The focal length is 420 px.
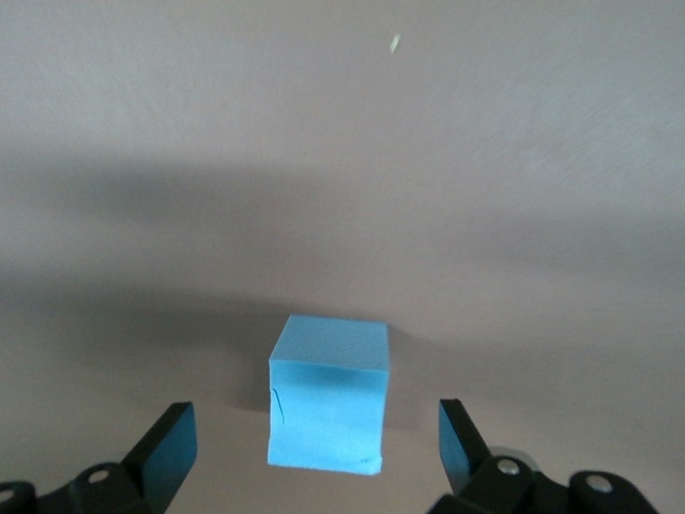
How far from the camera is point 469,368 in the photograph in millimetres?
259

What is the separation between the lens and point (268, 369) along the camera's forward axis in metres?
0.268

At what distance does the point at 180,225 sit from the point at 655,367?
30.2cm

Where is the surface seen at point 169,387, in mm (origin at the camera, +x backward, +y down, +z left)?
(-277, 86, 118)

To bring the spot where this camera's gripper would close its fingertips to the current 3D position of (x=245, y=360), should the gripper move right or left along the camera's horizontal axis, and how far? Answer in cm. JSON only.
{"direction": "left", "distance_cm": 5.4}

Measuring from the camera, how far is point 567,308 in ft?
0.806

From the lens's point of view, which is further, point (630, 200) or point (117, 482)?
point (630, 200)

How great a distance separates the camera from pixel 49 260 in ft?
0.861

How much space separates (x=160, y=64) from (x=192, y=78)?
19mm

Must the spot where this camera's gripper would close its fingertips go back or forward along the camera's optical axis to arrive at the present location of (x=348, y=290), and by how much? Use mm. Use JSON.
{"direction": "forward", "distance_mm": 89}

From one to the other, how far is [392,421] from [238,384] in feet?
0.342

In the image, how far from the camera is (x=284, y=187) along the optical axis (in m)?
0.240

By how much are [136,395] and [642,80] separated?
14.08 inches

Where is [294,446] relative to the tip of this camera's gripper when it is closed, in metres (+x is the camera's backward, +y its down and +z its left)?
(-0.040, 0.033, 0.014)

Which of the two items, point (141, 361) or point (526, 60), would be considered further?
point (141, 361)

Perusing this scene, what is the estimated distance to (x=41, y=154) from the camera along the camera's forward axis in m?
0.246

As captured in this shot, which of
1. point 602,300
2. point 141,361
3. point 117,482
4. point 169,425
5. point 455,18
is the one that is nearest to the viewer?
point 117,482

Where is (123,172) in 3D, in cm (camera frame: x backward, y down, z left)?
(-24.5, -5.1, 13.2)

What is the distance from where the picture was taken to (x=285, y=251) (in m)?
0.249

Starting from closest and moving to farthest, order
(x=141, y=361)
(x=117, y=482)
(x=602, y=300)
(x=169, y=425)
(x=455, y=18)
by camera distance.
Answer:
1. (x=117, y=482)
2. (x=169, y=425)
3. (x=455, y=18)
4. (x=602, y=300)
5. (x=141, y=361)

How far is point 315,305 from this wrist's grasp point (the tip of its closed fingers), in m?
0.098

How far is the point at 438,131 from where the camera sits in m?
0.227

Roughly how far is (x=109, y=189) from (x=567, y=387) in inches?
12.10

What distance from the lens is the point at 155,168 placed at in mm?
243

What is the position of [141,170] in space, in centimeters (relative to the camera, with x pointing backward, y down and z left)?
(-24.4, -5.2, 12.0)

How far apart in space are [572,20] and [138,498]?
0.873ft

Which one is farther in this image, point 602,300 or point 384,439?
point 384,439
